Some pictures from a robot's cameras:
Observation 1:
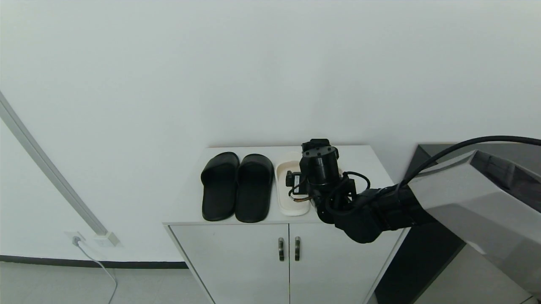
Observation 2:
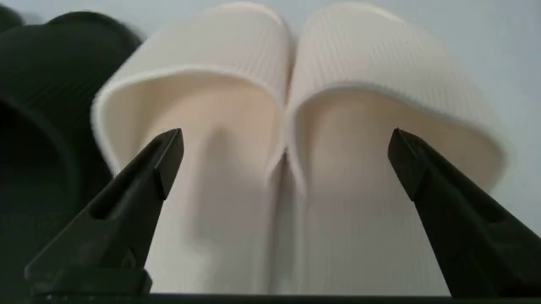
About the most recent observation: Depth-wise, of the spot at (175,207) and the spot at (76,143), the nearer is the spot at (76,143).
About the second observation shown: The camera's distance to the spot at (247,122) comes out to 181 millimetres.
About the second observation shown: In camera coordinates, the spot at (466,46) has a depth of 209 millimetres.
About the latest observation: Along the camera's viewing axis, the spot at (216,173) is 167 millimetres out.
